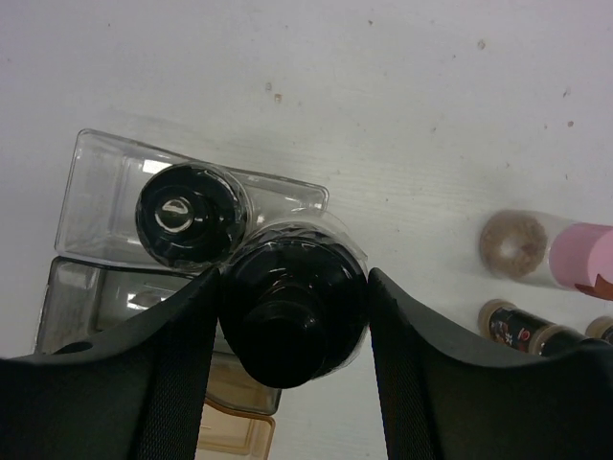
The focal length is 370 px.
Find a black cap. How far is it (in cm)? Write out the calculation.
Pixel: (282, 349)
Opposite edges: (240, 360), (323, 321)
Span in the image = sqrt((323 - 240)^2 + (360 - 321)^2) = 92 px
Actual span: about 2.7 cm
Distance = focal length * actual span / span in the image = 370 * 2.7 / 92 = 10.9 cm
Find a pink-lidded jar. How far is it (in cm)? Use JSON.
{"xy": [527, 246], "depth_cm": 33.2}
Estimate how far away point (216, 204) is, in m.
0.18
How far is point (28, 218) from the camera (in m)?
0.29
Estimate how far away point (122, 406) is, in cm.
6.7
